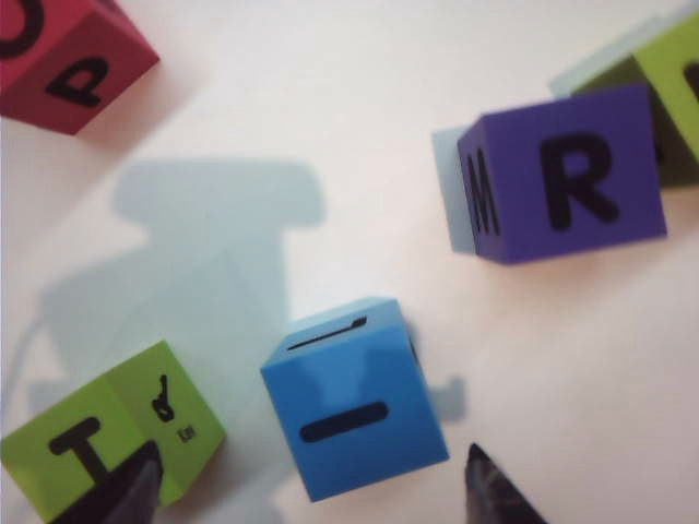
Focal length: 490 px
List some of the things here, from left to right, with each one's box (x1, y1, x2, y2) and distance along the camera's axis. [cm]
- red cube: [0, 0, 159, 134], 17.0 cm
- green cube: [1, 342, 225, 521], 17.3 cm
- blue cube: [261, 298, 448, 501], 16.5 cm
- purple cube: [458, 84, 666, 263], 15.4 cm
- green cube: [572, 13, 699, 186], 15.1 cm

